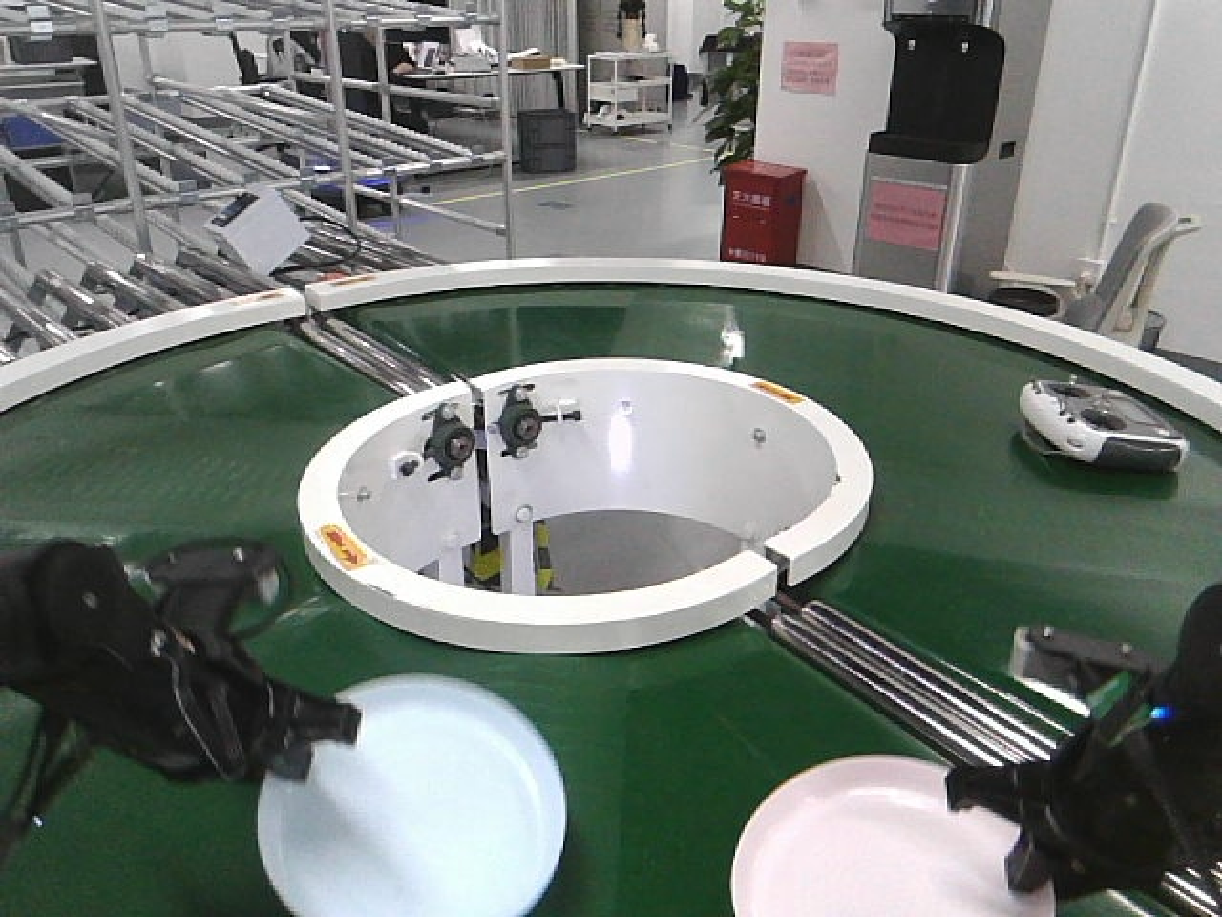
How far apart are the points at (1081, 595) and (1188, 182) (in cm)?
269.6
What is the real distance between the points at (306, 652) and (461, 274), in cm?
106.4
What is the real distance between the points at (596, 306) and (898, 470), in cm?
82.2
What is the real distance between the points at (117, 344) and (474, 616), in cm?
93.8
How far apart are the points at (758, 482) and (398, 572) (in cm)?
57.6
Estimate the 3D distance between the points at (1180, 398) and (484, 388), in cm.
93.4
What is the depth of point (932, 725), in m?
0.748
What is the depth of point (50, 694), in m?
0.411
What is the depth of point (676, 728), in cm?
73.8
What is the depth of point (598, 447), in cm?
136.5
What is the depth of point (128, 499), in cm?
107.0
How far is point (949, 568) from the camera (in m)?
0.950
